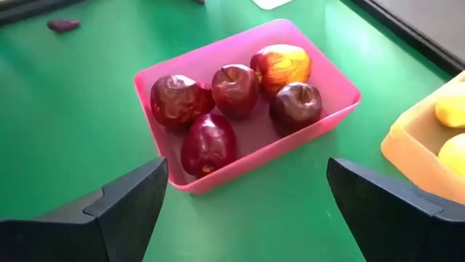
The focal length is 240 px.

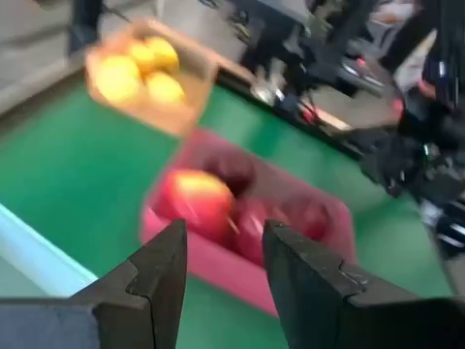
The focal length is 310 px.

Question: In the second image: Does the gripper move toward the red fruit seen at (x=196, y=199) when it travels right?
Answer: Nope.

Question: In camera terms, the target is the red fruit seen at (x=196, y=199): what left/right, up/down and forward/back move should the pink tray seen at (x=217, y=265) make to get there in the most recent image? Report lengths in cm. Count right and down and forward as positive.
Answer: [-2.2, -6.5, 2.2]

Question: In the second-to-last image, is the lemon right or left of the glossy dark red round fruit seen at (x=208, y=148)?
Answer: right

